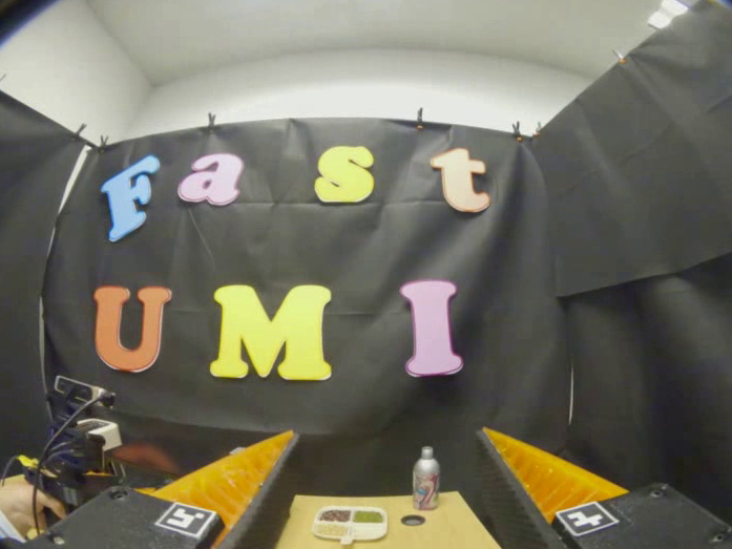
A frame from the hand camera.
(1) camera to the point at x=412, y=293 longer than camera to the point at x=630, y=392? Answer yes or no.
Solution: Yes.
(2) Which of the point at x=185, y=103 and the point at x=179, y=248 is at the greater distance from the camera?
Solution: point at x=185, y=103
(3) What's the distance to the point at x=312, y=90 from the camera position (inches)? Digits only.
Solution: 51.0
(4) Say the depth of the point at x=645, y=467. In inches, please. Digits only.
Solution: 17.6
